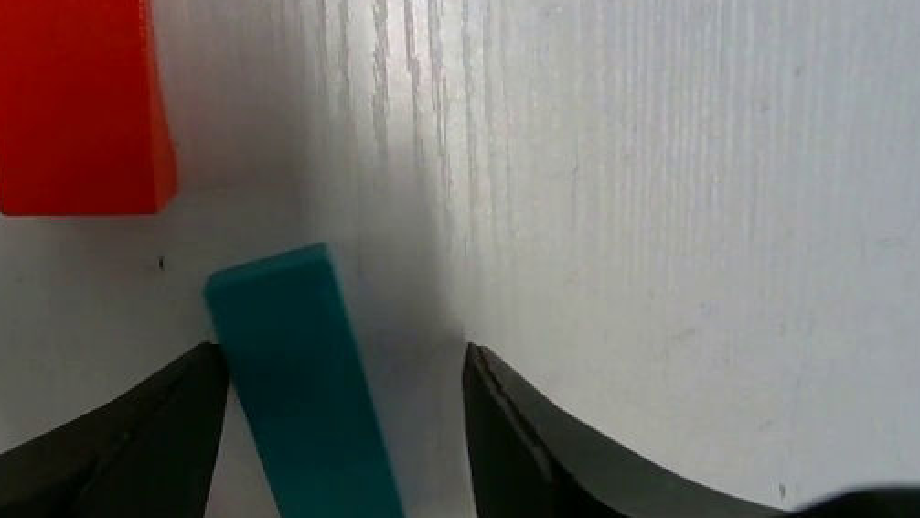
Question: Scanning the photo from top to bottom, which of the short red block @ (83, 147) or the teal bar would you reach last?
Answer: the teal bar

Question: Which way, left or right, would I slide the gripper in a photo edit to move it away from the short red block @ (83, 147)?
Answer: right

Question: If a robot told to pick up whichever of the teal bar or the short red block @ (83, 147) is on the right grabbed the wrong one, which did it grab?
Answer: the short red block

